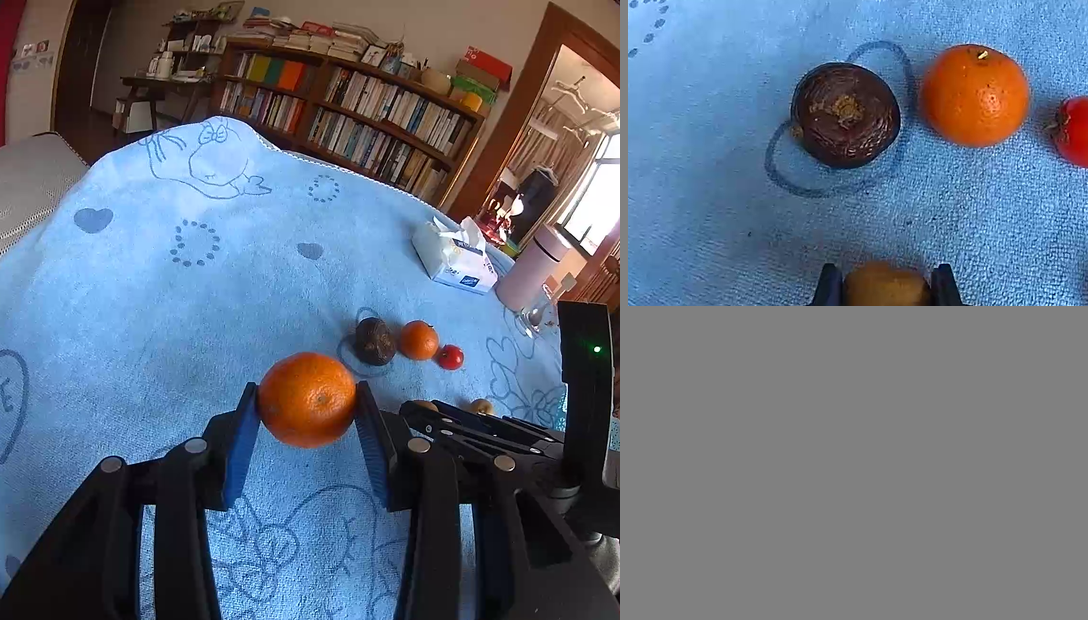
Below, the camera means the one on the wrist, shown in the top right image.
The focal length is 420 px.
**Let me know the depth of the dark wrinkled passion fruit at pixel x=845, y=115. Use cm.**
about 14.8 centimeters

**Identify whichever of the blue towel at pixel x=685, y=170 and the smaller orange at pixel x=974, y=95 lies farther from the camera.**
the blue towel

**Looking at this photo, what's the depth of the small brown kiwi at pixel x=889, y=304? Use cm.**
about 11.3 centimeters

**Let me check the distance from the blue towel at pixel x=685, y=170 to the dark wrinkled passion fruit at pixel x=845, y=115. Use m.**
about 0.085 meters

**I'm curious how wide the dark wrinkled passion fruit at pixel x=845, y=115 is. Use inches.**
about 1.6 inches

